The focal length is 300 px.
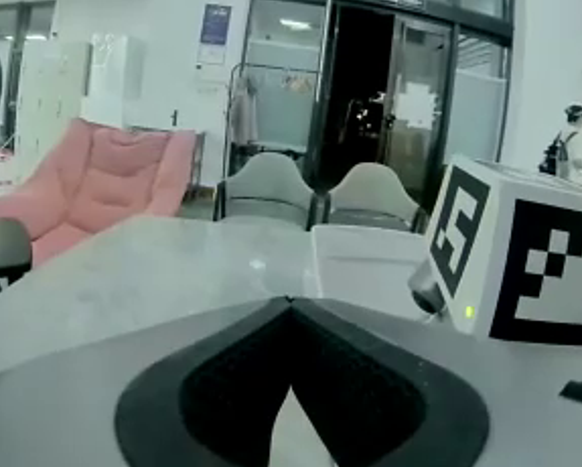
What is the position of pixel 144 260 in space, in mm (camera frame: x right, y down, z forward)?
(-226, 50, 464)

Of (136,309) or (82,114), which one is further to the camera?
(82,114)

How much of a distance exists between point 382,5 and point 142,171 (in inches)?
145.57

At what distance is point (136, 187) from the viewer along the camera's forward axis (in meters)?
1.327

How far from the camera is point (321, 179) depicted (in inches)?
157.47

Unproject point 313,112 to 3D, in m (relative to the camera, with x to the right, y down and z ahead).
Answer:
(0.284, -1.489, 3.595)

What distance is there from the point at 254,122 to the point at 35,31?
12.584 ft

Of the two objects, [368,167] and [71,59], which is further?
[71,59]

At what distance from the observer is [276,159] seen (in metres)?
1.837

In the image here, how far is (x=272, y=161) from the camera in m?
1.836

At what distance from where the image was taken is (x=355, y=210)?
1.845 m

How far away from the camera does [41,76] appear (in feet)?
8.633

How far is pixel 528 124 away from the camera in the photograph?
355.3 cm

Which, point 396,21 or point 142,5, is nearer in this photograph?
point 142,5

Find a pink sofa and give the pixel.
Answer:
[92,179]

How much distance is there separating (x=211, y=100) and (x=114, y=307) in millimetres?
3414

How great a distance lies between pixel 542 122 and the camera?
11.648 ft

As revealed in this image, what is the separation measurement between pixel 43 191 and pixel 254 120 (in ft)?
8.482
